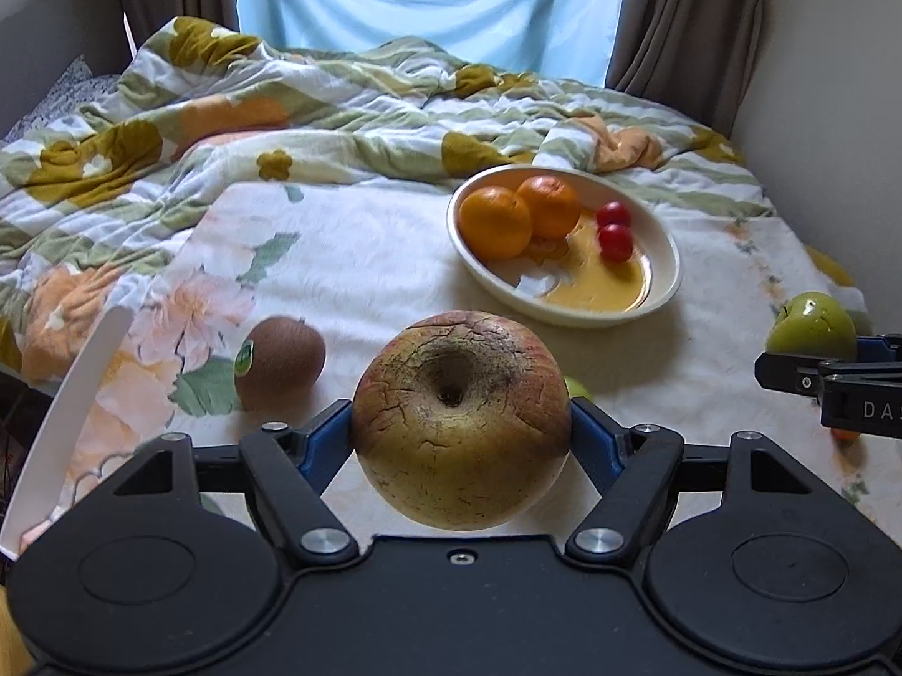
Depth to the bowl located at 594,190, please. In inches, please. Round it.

17 inches

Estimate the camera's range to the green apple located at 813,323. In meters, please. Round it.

0.18 meters

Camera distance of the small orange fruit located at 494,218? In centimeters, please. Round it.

34 centimeters

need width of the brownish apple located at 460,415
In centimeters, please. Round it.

6 centimeters

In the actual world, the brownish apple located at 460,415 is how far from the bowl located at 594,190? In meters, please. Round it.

0.36 meters

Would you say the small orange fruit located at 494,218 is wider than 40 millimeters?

yes

